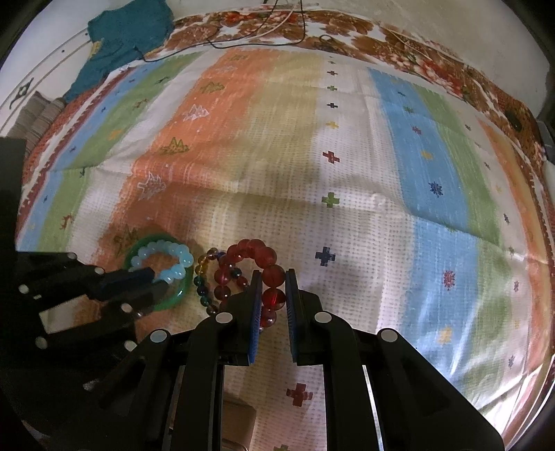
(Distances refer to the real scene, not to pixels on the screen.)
(1) How far are point (389,238) and point (364,167) from each other? Answer in a sentence.
Solution: My estimate is 0.086 m.
(2) What's the distance to point (364,167) from the camera position? Tell me briefly.
Solution: Maybe 0.215 m.
(3) So how far away from us is point (349,189) in this picture? Tell me briefly.
Solution: Estimated at 0.198 m.
(4) Less than 0.4 m from the camera: is that where point (267,213) is?
Solution: yes
